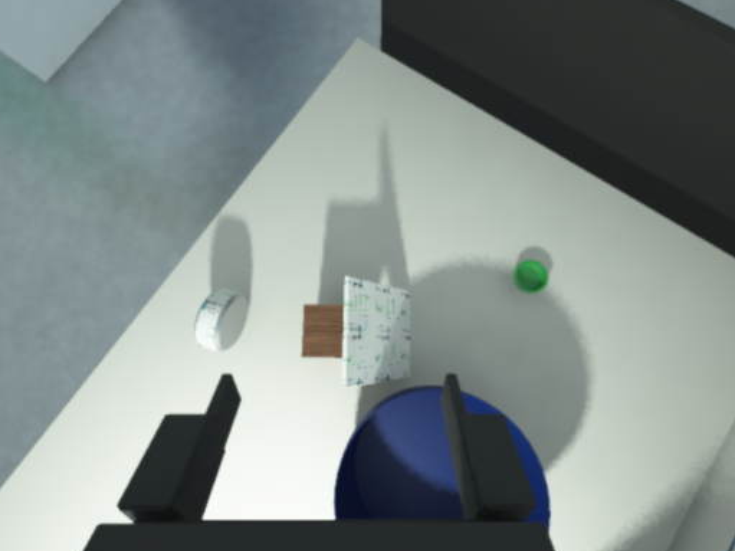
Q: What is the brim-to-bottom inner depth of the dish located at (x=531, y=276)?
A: ~11 mm
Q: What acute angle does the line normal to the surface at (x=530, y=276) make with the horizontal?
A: ~88°
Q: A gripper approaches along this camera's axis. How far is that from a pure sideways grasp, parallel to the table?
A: ~79°
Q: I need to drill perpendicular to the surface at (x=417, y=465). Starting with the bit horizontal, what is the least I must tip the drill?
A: ~90°
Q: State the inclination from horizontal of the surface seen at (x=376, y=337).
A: ~55°
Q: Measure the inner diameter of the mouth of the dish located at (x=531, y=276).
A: ~44 mm
